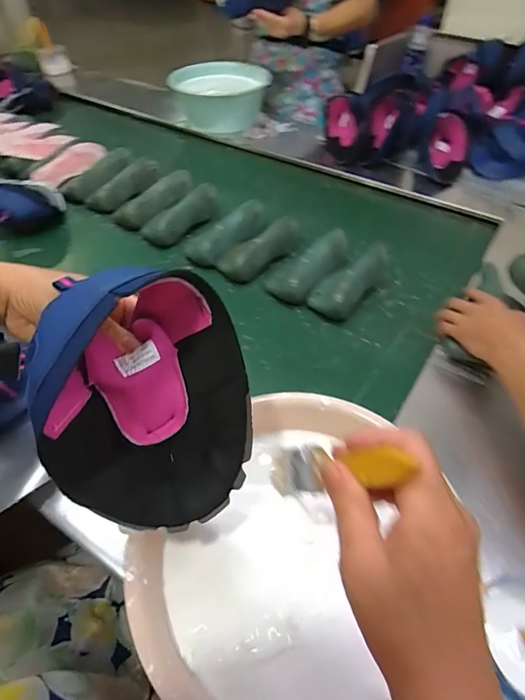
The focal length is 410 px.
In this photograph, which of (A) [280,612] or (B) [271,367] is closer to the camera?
(A) [280,612]

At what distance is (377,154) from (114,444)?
1.174 m

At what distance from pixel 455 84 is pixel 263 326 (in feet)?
3.986

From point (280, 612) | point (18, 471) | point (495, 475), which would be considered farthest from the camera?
point (495, 475)

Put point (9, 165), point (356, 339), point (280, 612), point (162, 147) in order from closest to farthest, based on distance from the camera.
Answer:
point (280, 612) → point (356, 339) → point (9, 165) → point (162, 147)

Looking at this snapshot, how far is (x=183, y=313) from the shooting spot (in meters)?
0.365

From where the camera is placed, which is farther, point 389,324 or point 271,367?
point 389,324

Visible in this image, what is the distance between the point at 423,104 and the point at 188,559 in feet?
4.563

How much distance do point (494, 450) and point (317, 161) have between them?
3.219ft

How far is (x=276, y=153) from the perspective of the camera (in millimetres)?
1281

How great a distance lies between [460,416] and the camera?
65.5 cm

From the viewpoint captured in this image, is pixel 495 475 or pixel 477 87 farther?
pixel 477 87

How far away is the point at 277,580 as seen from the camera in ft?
1.313

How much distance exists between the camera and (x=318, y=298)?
79.8 centimetres

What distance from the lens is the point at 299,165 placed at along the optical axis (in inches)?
47.75

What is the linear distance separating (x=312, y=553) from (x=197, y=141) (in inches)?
52.47

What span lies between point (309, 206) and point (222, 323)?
0.890 meters

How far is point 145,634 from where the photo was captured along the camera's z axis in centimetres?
32.8

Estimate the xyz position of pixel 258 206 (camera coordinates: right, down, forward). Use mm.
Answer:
(-10, -331, 952)

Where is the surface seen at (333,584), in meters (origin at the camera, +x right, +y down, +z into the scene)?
(0.068, 0.225, 0.395)

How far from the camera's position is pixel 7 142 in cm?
118.0

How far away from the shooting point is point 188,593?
392mm

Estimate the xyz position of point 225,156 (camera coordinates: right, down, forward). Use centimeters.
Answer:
(-11.6, -61.0, 130.0)
